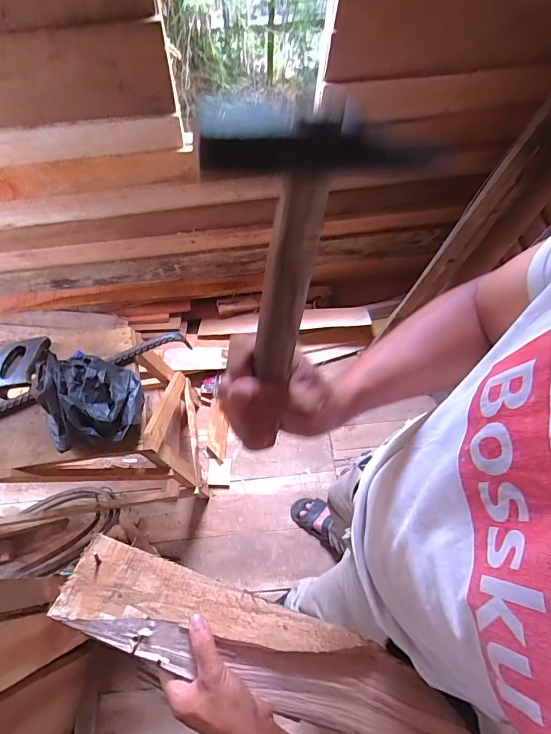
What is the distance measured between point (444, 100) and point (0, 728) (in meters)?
1.691

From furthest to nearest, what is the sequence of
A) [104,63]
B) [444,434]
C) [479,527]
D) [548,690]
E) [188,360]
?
[188,360] → [104,63] → [444,434] → [479,527] → [548,690]

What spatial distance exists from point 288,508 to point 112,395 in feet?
2.708

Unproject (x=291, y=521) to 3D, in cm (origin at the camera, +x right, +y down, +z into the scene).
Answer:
(4.5, 51.9, 132.5)

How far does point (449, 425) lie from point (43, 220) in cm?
131.2

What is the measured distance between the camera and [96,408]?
700 mm

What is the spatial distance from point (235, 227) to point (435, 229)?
0.666 metres

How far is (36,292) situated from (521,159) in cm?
152.8

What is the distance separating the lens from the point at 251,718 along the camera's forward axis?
1.173ft

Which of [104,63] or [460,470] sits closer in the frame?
[460,470]

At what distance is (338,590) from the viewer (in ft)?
2.159

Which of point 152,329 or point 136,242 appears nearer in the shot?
point 136,242

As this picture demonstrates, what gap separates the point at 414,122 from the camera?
1100mm

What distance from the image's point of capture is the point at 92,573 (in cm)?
41.7

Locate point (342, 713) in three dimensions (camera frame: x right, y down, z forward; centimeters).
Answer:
(6.8, 36.5, 41.1)

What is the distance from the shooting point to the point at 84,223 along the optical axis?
1224 millimetres

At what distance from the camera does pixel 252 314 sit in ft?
5.149

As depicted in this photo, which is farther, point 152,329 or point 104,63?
point 152,329

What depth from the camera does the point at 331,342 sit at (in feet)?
5.016

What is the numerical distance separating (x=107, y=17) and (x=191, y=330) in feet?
3.048

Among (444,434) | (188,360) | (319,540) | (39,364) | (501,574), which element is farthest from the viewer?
(188,360)

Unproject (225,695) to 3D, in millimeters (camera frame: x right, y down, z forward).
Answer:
(-49, 313, 361)

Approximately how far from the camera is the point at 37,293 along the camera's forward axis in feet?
4.659
